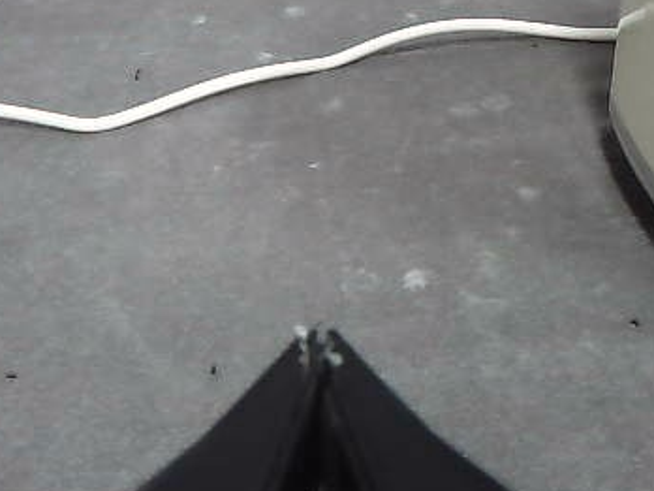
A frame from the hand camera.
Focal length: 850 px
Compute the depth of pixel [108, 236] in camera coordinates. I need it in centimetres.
Depth: 37.1 cm.
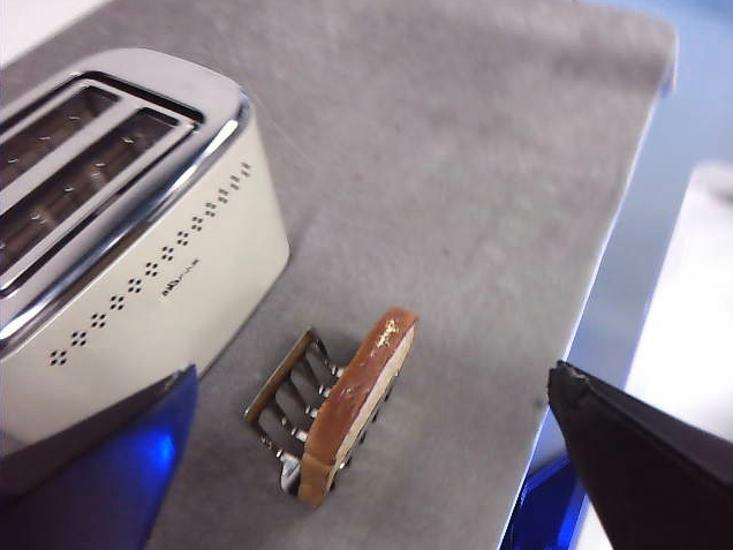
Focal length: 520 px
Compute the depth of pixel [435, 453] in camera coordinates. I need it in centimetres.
Depth: 8.6 cm.
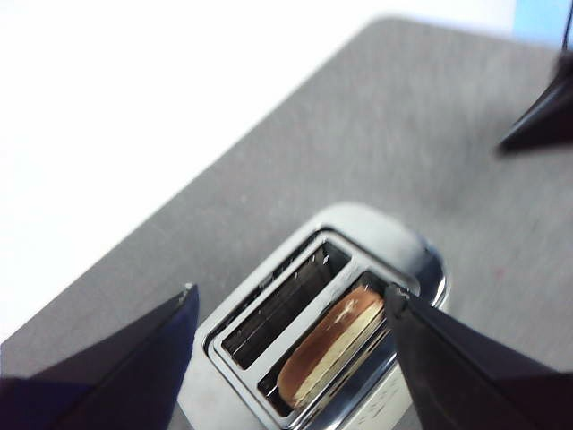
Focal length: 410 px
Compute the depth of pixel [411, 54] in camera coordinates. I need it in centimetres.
Depth: 84.8 cm.
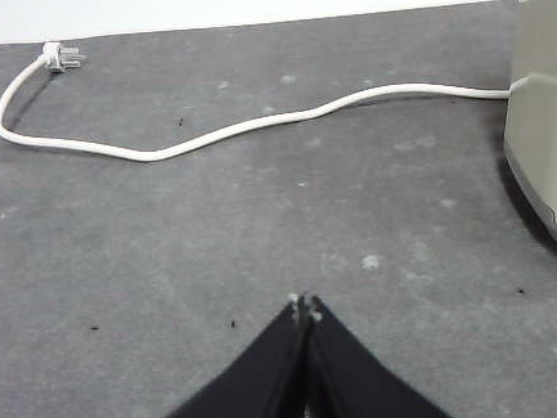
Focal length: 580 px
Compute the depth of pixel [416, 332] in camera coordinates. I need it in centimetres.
Depth: 27.9 cm.
